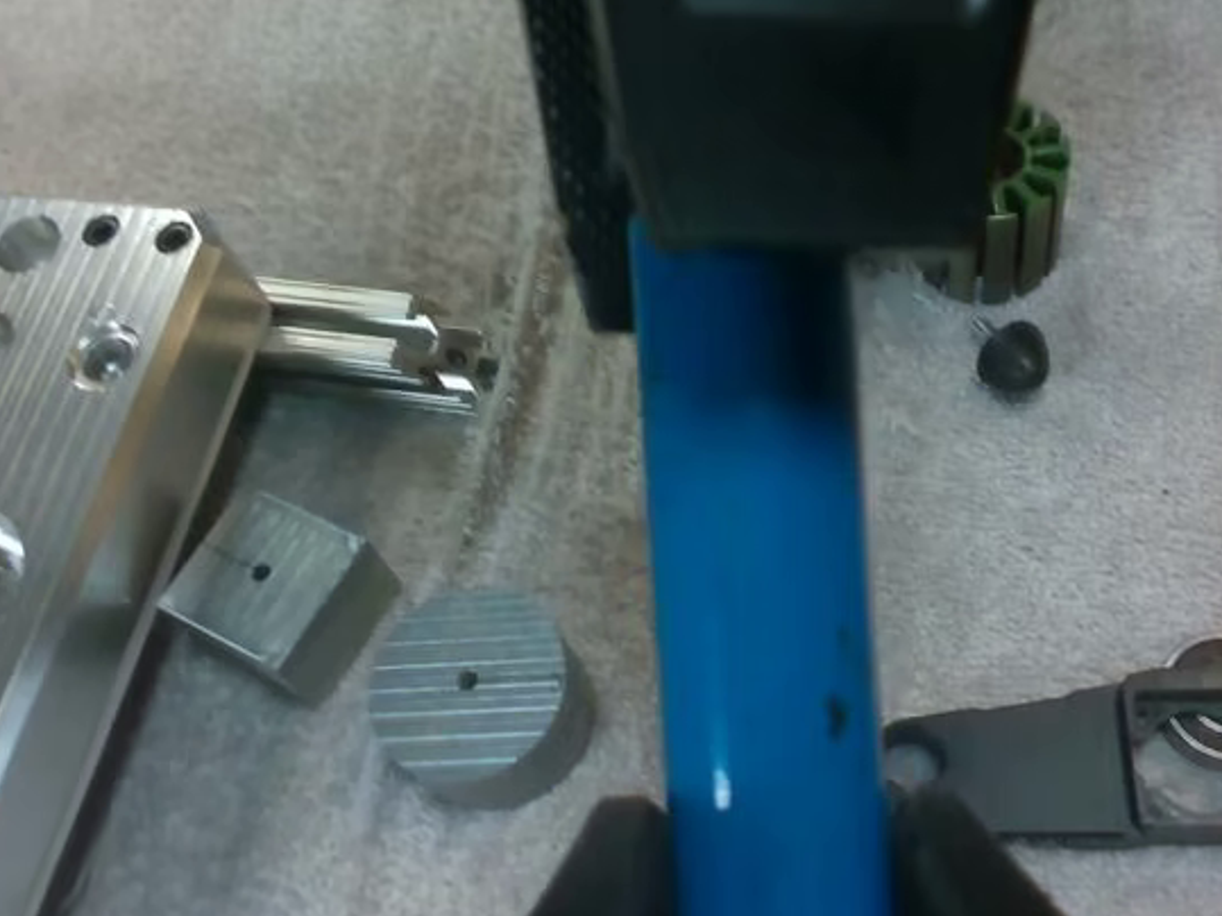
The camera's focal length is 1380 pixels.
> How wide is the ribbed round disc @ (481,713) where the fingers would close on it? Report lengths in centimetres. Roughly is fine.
About 5 cm.
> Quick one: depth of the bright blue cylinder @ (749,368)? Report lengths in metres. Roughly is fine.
About 0.09 m.
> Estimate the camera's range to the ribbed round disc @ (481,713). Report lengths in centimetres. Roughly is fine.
About 33 cm.
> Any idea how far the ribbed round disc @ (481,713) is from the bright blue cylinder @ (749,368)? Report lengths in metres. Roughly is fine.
About 0.25 m.
